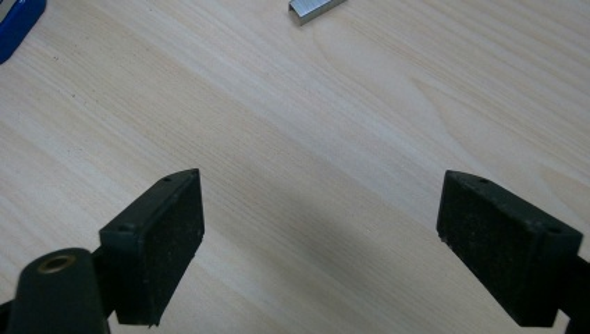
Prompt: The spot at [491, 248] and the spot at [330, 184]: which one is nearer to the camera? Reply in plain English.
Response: Of the spot at [330, 184] and the spot at [491, 248], the one nearer the lens is the spot at [491, 248].

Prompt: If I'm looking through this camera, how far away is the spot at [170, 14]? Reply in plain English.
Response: Measured from the camera, the spot at [170, 14] is 17.7 centimetres away.

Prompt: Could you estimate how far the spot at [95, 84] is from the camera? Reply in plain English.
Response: The spot at [95, 84] has a depth from the camera of 16.7 centimetres.

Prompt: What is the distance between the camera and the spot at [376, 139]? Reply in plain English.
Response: The distance from the camera to the spot at [376, 139] is 16.6 centimetres.

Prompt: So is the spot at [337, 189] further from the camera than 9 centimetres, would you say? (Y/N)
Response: Y

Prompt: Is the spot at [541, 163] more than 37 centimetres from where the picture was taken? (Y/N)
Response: N

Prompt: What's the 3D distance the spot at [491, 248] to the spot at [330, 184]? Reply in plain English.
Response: The distance from the spot at [491, 248] to the spot at [330, 184] is 9.2 centimetres.

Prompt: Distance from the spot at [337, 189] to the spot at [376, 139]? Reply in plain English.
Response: The straight-line distance between the spot at [376, 139] and the spot at [337, 189] is 3.6 centimetres.

